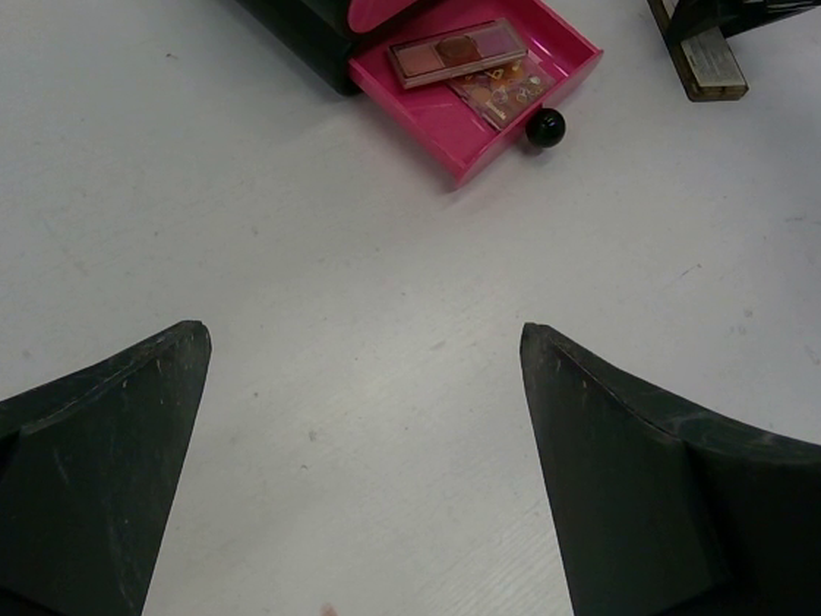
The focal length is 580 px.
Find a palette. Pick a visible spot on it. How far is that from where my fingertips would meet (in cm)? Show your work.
Where the fingertips would meet: at (362, 336), depth: about 14.9 cm
Palette: at (460, 53), depth: about 45.8 cm
Forward = object depth - fingertip depth = 45.8 - 14.9 = 30.9 cm
Right of the fingertips: about 6.7 cm
Down from the fingertips: about -19.1 cm
Straight-line distance = sqrt(forward^2 + right^2 + down^2) = sqrt(30.9^2 + 6.7^2 + (-19.1)^2) = 36.9 cm
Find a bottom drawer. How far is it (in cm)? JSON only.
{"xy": [433, 113], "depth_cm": 46.1}
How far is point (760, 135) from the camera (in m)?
0.493
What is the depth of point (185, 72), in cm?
46.6
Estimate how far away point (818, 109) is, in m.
0.512
